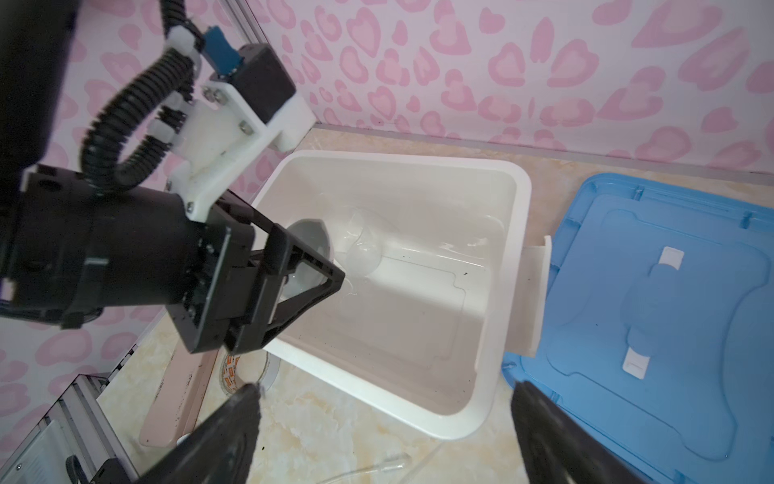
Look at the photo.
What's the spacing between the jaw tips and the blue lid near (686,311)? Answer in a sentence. The blue lid near (686,311) lies roughly 40.0 centimeters from the fingertips.
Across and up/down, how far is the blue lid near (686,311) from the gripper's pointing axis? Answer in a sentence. The in-plane displacement from the gripper axis to the blue lid near (686,311) amounts to 34.2 centimeters right and 11.3 centimeters down.
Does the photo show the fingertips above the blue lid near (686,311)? No.
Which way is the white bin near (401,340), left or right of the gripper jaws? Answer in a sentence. To reach the white bin, the hand has to go right.
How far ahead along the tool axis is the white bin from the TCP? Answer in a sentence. The fingertips would draw level with the white bin after a forward move of 22.4 centimeters.
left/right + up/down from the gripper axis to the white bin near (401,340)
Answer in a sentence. Aligning the claw with the white bin near (401,340) in the gripper's frame takes 2.7 centimeters right and 20.1 centimeters down.
